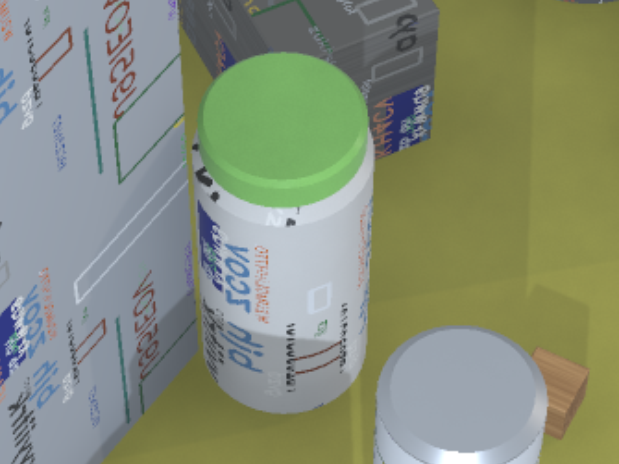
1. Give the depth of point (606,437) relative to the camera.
93.5 cm
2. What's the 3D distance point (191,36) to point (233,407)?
17.5 cm
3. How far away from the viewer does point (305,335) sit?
89.0 cm
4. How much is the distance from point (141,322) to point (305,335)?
5.8 cm
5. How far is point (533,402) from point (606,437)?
15.4 cm
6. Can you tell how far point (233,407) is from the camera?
94.1 cm
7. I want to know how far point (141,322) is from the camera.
89.1 cm
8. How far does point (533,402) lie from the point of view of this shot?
78.7 cm
